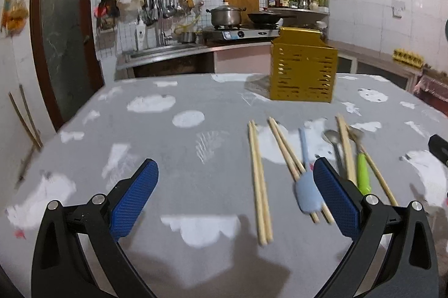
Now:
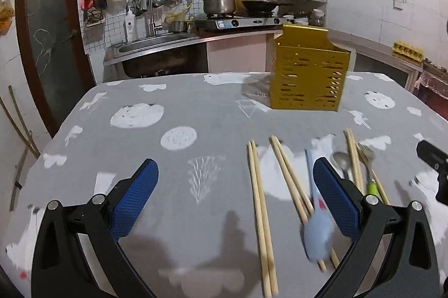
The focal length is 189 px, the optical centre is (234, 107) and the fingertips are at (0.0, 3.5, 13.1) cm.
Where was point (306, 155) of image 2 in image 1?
[299, 132]
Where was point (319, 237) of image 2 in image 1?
[310, 191]
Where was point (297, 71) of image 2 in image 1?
[291, 65]
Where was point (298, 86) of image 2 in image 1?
[293, 79]
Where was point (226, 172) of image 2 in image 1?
[229, 143]
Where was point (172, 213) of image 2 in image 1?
[179, 170]
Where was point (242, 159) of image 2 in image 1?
[243, 134]
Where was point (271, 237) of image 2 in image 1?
[267, 191]
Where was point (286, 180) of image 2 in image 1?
[281, 149]
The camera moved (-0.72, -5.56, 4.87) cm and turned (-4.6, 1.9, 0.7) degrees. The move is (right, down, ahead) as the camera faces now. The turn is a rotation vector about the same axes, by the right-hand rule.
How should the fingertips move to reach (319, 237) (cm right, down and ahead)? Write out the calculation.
In image 1: (310, 191)
Lens distortion: too large to triangulate
Estimated depth ≈ 14.5 cm
Right of the camera ≈ 8.7 cm
Down from the camera ≈ 13.3 cm
From the fingertips = (right, down, depth) − fingertips = (8.7, 13.3, 14.5) − (0.0, 3.5, 13.1) = (8.7, 9.8, 1.4) cm
Between the fingers? no
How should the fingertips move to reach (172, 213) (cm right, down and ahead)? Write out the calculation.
In image 1: (179, 170)
Lens distortion: too large to triangulate
Estimated depth ≈ 18.3 cm
Right of the camera ≈ -7.1 cm
Down from the camera ≈ 12.0 cm
From the fingertips = (right, down, depth) − fingertips = (-7.1, 12.0, 18.3) − (0.0, 3.5, 13.1) = (-7.1, 8.5, 5.2) cm
Between the fingers? no
